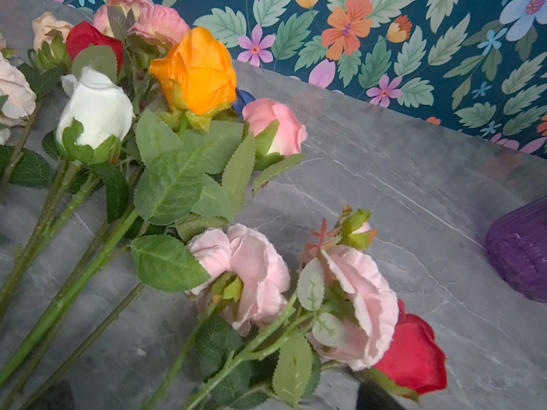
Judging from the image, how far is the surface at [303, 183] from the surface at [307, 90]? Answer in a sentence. From the surface at [303, 183] to the surface at [307, 90] it is 8.0 in.
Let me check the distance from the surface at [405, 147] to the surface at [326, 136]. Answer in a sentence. Measured point to point, the surface at [405, 147] and the surface at [326, 136] are 5.9 in apart.
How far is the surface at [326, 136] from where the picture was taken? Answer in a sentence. The camera is separated from the surface at [326, 136] by 17.2 in.
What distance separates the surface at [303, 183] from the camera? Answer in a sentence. Seen from the camera, the surface at [303, 183] lies at a depth of 14.0 in.
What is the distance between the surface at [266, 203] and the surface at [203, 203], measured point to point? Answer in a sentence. The surface at [266, 203] and the surface at [203, 203] sit about 4.2 in from each other.
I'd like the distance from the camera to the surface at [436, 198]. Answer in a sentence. The photo places the surface at [436, 198] at a depth of 18.0 in.
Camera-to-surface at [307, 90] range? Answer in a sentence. The distance from the camera to the surface at [307, 90] comes out to 19.6 in.
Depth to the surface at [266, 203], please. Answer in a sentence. The estimated depth of the surface at [266, 203] from the camera is 12.2 in.
